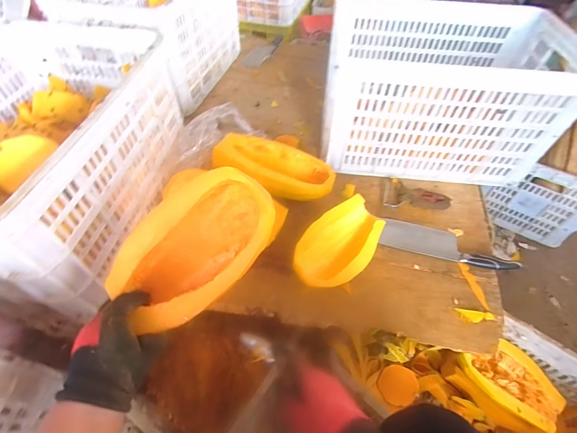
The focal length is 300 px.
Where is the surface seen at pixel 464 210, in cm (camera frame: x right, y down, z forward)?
(41.6, -1.4, 71.5)

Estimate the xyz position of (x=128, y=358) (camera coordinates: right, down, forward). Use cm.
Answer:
(-18.0, 16.0, 34.1)

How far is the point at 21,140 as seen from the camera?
456mm

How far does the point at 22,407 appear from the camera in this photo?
419 millimetres

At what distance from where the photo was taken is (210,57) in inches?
38.37

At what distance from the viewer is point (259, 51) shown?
116.6 centimetres

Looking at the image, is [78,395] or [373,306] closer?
[78,395]

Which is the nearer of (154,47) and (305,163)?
(154,47)

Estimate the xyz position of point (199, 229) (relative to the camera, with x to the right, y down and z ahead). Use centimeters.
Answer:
(-12.2, 1.7, 41.5)

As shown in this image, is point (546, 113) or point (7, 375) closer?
point (7, 375)

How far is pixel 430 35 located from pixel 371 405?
3.002ft

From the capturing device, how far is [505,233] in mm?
1137

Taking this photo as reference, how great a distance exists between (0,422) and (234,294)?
35.1 centimetres

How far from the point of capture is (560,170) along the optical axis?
939 millimetres

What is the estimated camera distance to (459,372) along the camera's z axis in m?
0.681

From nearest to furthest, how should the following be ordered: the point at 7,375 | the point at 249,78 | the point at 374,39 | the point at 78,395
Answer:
the point at 78,395, the point at 7,375, the point at 374,39, the point at 249,78

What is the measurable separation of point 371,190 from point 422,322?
1.073 ft

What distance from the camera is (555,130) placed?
63.4 centimetres

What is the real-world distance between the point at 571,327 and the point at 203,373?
42.67 inches

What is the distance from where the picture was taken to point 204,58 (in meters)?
0.941

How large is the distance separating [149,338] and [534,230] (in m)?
1.277

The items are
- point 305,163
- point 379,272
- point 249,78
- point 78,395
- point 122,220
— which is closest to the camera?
point 78,395

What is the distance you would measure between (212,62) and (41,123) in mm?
567
